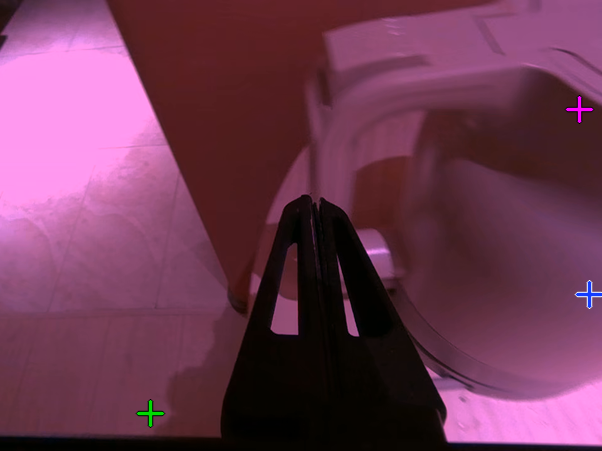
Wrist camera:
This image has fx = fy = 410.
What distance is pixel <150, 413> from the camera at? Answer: 933mm
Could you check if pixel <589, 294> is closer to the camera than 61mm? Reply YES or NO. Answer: NO
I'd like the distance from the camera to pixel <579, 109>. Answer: 105mm
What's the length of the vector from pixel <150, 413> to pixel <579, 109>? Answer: 1040mm
